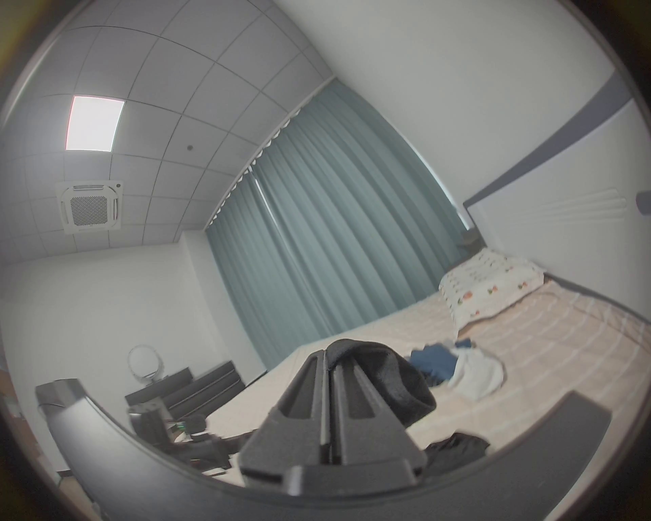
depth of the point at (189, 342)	217.0 cm
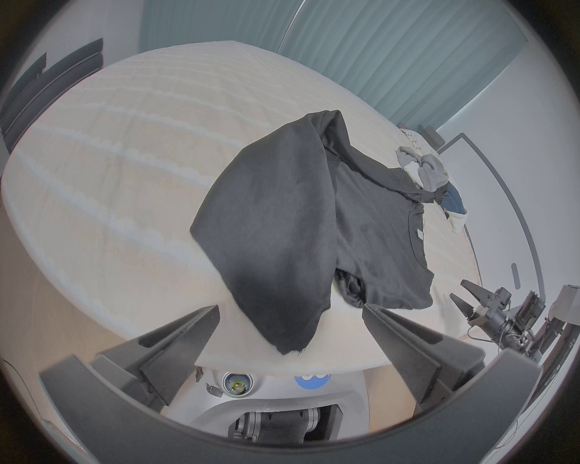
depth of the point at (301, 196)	16.3 cm
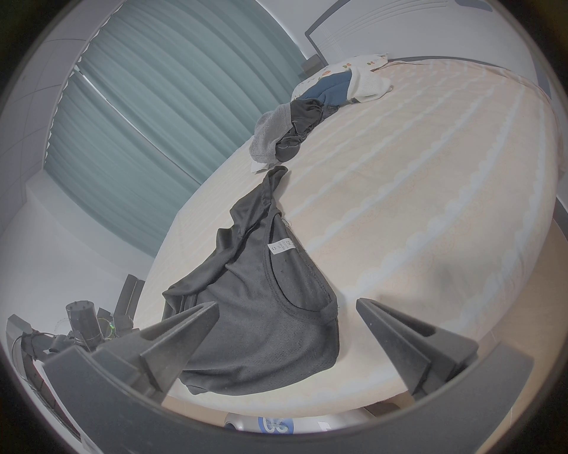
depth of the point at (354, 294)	12.6 cm
